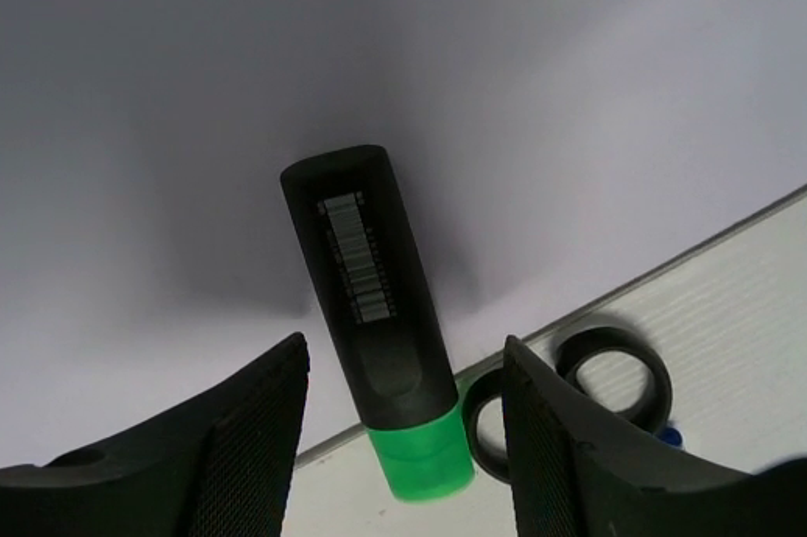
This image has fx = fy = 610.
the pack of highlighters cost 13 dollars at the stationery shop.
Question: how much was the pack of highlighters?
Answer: it was 13 dollars.

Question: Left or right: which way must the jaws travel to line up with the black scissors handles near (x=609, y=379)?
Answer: right

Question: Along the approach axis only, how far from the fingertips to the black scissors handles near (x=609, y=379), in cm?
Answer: roughly 1.1 cm

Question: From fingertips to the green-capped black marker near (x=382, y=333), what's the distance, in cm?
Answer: roughly 0.6 cm

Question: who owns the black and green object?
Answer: i can't tell who owns it from the photo.

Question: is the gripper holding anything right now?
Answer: doesn't look like it, the jaws are open

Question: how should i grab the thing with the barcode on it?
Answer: close the jaws gently on its two long sides, around the middle, so it doesn't twist or slip.

